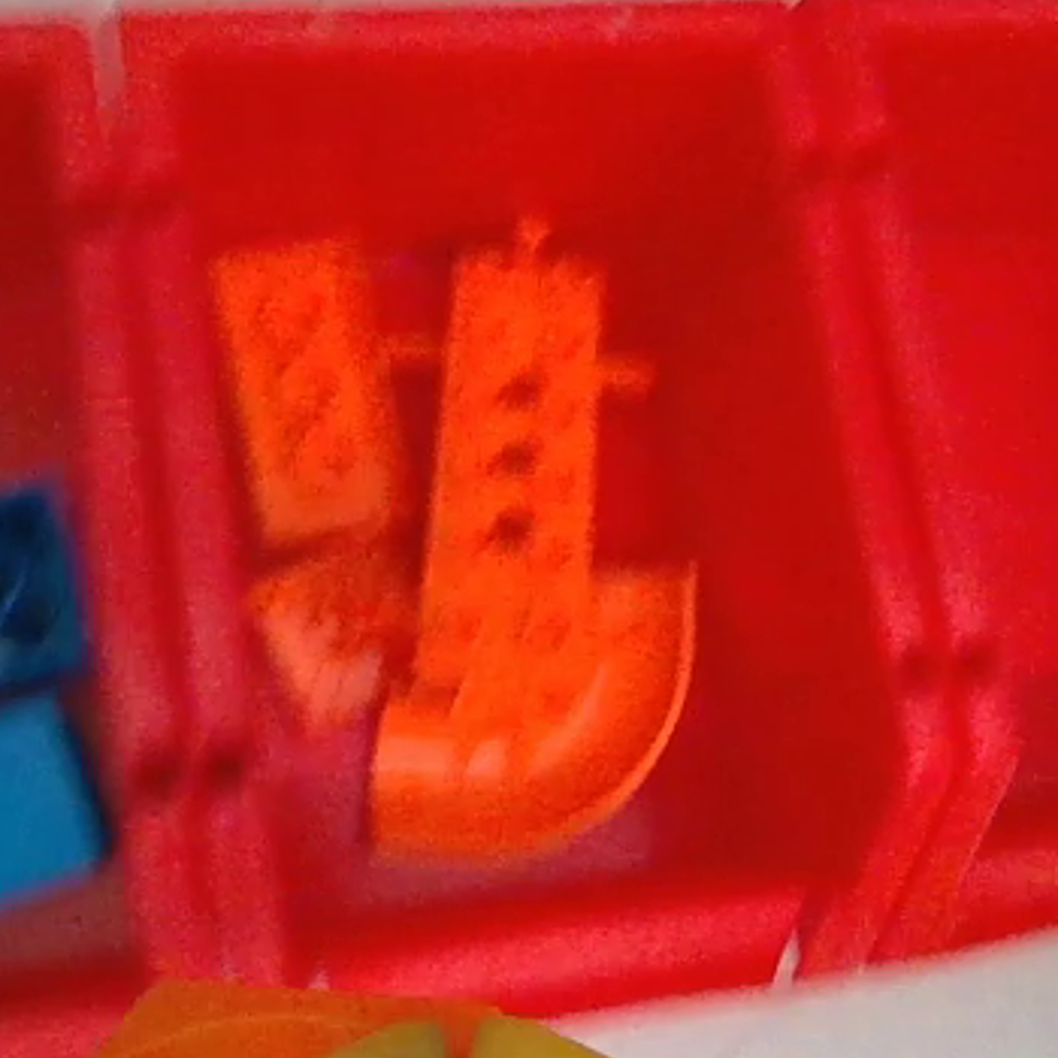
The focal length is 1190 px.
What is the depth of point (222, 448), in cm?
18.1
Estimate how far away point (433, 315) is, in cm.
26.7
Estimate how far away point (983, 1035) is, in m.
0.267
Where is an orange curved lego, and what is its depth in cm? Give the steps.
Position in the image: (509, 772)
Edges: (371, 837), (694, 640)
Apparent size = √((694 - 371)² + (837 - 640)²) = 378 px
Real size ≈ 7.9 cm
Depth = focal length × real size / apparent size = 1190 × 7.9 / 378 = 24.9 cm
